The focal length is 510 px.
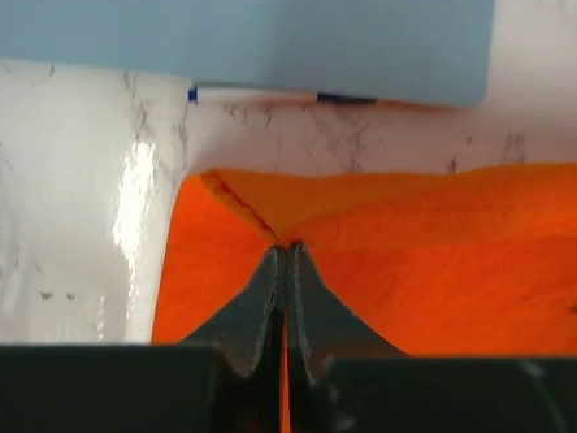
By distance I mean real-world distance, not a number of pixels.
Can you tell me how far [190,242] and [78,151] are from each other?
8.0 cm

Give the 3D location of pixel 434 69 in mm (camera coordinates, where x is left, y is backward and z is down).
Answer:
(-85, -290, -85)

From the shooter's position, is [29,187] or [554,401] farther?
[29,187]

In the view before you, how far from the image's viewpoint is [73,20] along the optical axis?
0.258 metres

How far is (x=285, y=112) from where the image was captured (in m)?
0.291

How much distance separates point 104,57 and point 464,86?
0.666 feet

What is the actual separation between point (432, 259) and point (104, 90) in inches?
8.73

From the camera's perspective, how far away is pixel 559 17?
299 millimetres

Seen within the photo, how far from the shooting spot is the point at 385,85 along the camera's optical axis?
11.32 inches

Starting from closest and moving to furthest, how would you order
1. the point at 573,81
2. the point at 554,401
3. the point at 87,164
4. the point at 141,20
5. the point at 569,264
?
the point at 554,401 → the point at 141,20 → the point at 87,164 → the point at 573,81 → the point at 569,264

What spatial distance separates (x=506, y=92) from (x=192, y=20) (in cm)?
19.0

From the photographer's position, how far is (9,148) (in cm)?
27.6

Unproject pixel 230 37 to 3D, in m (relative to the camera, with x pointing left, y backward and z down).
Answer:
(0.031, -0.270, -0.097)

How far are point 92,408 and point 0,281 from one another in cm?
30.2

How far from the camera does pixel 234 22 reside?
26.9cm

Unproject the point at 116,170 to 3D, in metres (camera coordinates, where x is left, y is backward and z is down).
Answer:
(0.097, -0.286, -0.026)

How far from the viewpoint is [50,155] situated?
0.279 meters

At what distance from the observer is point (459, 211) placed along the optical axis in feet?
0.669

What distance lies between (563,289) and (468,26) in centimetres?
18.9

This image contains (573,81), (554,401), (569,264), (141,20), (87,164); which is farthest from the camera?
(569,264)

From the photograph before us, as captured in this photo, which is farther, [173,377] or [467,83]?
[467,83]

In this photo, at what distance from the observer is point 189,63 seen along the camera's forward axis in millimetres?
270
